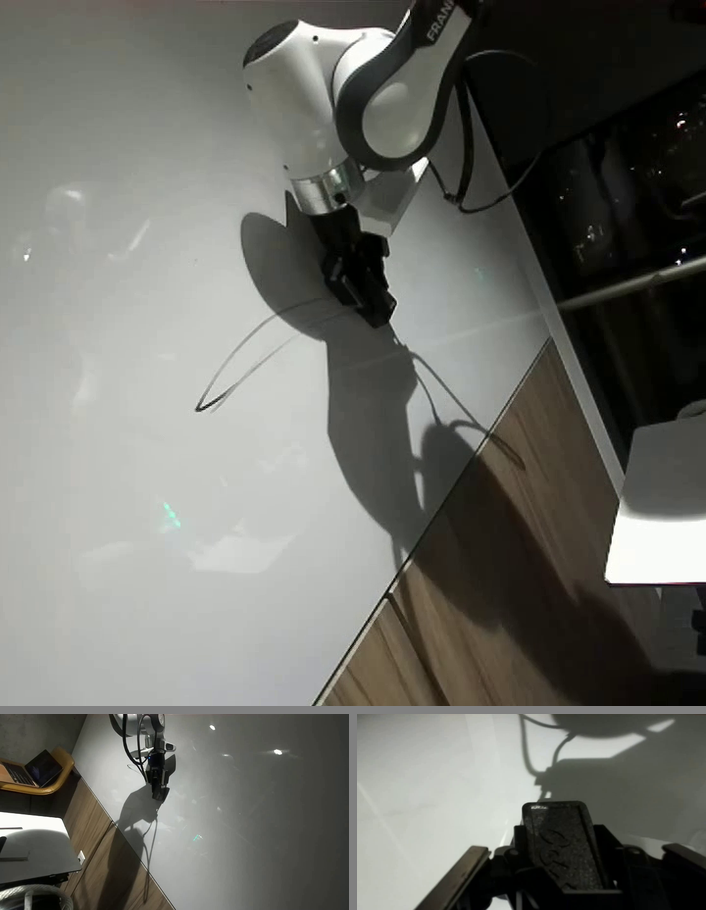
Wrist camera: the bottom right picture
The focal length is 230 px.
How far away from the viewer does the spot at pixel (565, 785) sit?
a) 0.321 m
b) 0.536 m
a)
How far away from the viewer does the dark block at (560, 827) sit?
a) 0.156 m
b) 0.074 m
a)
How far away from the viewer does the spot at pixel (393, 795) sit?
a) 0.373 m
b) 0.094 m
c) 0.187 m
a)
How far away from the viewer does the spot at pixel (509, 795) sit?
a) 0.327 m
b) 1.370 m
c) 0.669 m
a)
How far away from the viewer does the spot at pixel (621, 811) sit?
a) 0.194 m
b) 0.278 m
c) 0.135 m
b)
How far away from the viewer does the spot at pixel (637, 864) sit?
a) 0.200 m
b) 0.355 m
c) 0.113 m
c)
